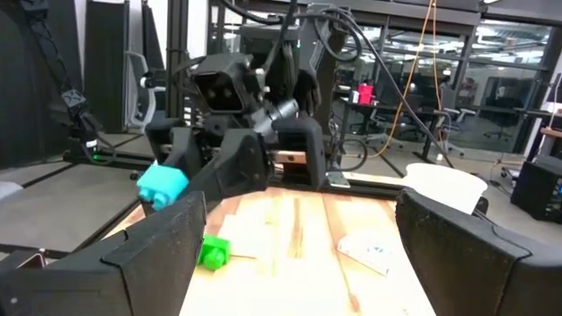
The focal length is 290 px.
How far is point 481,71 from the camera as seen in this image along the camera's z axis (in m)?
4.35

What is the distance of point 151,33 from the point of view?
3.42 m

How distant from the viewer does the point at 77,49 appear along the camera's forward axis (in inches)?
121.12

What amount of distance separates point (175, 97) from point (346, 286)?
53.3 centimetres

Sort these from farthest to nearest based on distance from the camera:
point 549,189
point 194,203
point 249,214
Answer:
point 549,189
point 249,214
point 194,203

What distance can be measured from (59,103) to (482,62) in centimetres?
525.1

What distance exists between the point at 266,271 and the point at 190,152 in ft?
0.80

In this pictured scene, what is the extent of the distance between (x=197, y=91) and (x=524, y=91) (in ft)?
18.62

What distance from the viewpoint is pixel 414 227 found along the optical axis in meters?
0.09

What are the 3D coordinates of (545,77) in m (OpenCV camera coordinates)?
(3.888, -1.186, 4.250)

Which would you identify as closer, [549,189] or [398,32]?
[549,189]

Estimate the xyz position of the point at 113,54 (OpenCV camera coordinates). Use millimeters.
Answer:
(-1961, -1205, 3331)

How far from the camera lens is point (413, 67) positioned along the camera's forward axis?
4246 millimetres

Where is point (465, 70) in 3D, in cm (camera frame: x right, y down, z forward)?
(272.2, -128.8, 426.7)

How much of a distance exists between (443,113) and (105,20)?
4587 millimetres

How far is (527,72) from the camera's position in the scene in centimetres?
431.6

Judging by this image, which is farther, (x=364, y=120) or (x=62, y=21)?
(x=364, y=120)

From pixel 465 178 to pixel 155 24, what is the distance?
3740 mm

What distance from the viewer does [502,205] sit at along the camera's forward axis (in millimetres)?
2913

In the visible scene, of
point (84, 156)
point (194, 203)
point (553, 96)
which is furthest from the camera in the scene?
point (553, 96)

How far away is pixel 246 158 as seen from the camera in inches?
9.41

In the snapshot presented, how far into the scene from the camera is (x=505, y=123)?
4.59 meters

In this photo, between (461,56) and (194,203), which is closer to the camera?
(194,203)
